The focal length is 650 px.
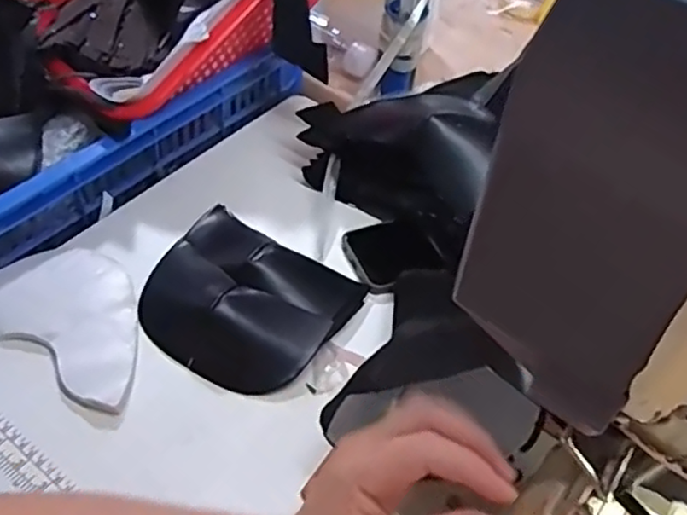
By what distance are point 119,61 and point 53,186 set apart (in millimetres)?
176

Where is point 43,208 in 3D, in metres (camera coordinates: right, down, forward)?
(-0.271, -0.044, 0.575)

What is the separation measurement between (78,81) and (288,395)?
372mm

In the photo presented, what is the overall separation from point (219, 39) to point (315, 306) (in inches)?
11.18

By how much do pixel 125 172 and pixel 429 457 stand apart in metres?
0.47

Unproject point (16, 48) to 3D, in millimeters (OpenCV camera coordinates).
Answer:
(-322, -206, 625)

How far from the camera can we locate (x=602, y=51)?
0.419 feet

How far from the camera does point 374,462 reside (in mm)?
305

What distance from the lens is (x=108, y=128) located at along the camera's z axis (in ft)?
2.01

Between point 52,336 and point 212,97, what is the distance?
300 mm

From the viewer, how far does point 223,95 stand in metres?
0.69

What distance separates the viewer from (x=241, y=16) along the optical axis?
2.059 feet

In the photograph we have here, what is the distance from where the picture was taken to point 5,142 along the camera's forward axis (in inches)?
22.45

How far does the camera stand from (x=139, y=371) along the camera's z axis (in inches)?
19.79

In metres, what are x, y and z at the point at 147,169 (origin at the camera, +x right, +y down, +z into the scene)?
(-0.204, -0.092, 0.667)

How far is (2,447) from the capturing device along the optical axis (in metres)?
0.46

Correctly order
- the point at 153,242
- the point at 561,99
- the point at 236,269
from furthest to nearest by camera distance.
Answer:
the point at 153,242
the point at 236,269
the point at 561,99

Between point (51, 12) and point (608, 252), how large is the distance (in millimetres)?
710

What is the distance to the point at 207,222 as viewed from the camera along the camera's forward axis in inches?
23.14

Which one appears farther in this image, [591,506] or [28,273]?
[28,273]

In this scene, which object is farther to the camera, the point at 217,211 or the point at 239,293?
the point at 217,211

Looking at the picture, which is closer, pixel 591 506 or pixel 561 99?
pixel 561 99

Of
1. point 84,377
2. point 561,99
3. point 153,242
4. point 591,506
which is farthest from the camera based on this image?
point 153,242
